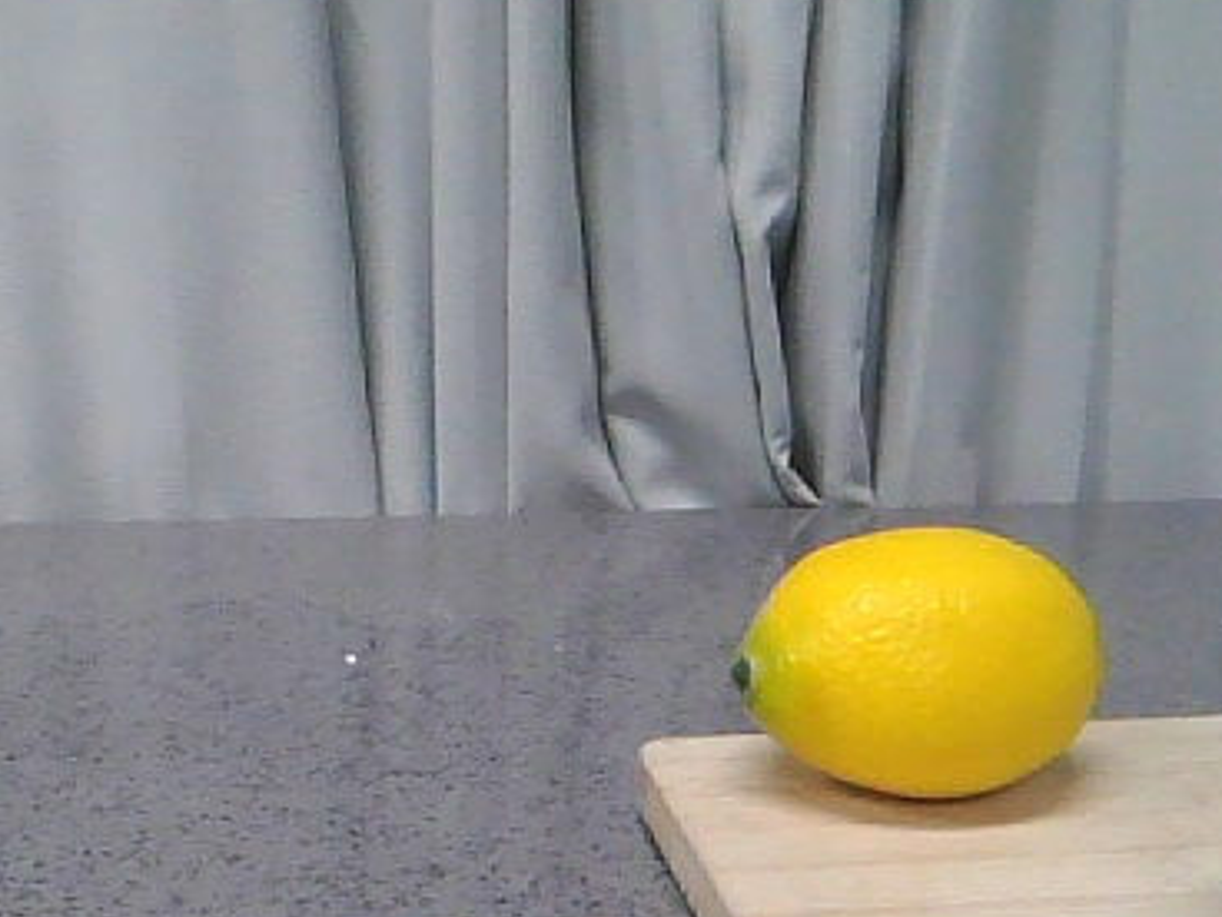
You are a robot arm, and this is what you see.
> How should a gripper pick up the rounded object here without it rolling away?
Grip gently around both sides
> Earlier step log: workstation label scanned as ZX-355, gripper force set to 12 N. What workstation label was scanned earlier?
The scanned workstation label was ZX-355.
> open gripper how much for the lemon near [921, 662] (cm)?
8.5
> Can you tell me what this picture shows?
A yellow lemon with a greenish tip rests on a light wooden board on a speckled grey surface, with a grey curtain behind it.
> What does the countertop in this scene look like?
Dark grey with fine speckles
